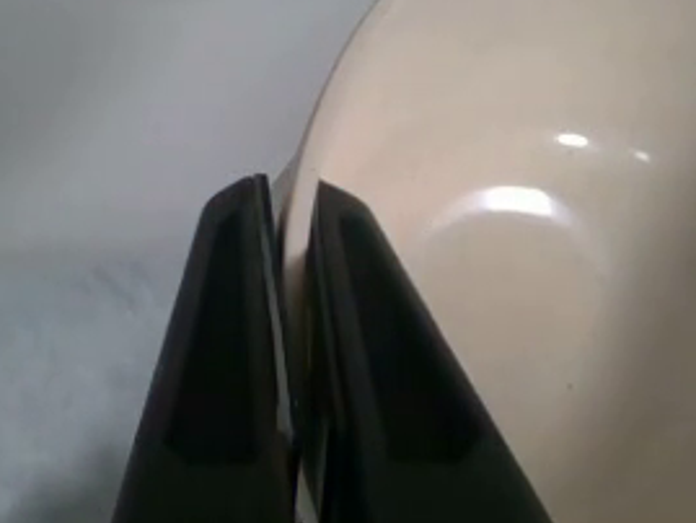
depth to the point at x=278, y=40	36.1 centimetres
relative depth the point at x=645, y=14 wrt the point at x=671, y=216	-2.6 centimetres
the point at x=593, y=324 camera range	18.5 centimetres
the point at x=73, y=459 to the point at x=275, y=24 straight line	51.1 centimetres
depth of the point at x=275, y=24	34.7 centimetres
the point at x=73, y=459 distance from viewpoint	72.2 centimetres
